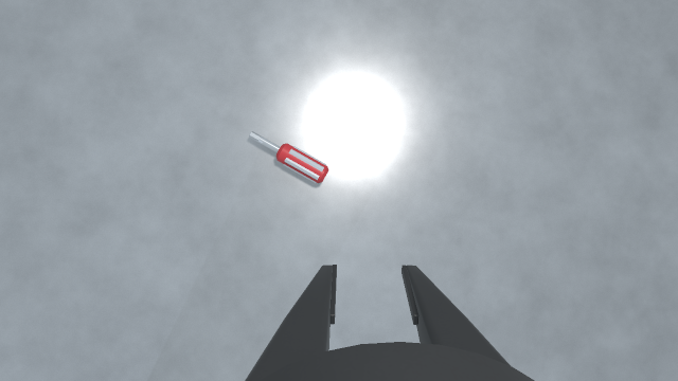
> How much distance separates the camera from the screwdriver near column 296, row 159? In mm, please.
376 mm.
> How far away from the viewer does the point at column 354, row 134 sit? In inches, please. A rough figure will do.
16 in.
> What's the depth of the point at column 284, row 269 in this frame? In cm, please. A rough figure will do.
39 cm.
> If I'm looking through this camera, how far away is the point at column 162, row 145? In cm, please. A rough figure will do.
39 cm.
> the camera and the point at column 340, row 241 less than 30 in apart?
Yes.
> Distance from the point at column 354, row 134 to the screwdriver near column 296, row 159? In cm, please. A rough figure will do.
7 cm.
